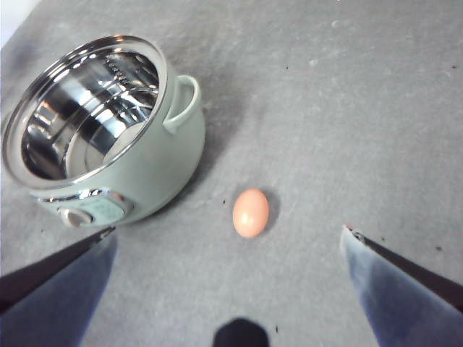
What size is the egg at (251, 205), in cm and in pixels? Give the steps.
True size ~ 5.7 cm
Endpoints: (251, 189), (251, 237)
Size in the image = 237 - 189 = 48 px
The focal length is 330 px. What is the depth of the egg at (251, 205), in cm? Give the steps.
Distance = focal length * true size / size in the image = 330 * 5.7 / 48 = 39.2 cm
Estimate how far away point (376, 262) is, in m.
0.10
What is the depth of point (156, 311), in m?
0.39
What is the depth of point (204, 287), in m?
0.39
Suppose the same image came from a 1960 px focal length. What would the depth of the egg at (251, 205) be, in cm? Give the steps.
Distance = focal length * true size / size in the image = 1960 * 5.7 / 48 = 232.8 cm
